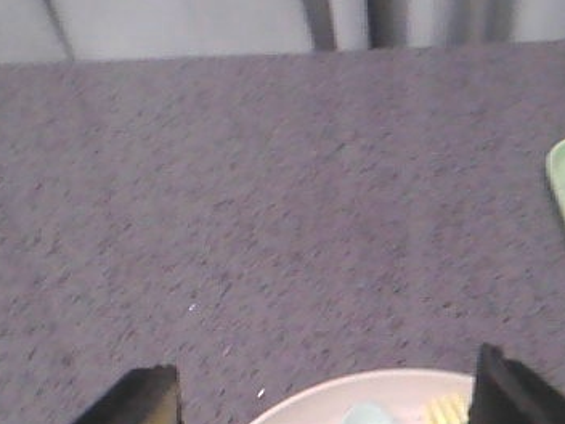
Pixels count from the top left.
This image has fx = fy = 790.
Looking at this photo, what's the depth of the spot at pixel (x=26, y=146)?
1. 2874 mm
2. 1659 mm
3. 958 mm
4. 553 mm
4
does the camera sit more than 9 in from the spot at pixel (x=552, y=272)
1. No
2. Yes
2
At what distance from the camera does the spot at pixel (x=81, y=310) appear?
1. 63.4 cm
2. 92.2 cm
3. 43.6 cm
3
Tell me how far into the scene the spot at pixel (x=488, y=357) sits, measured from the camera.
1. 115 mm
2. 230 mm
1
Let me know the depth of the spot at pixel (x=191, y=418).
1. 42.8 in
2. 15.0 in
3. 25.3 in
2
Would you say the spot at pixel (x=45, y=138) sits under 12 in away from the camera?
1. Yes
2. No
2
